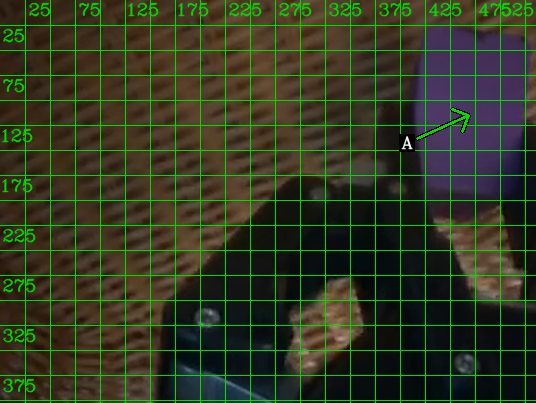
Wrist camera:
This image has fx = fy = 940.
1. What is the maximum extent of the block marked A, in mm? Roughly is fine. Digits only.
43
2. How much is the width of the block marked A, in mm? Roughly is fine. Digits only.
25
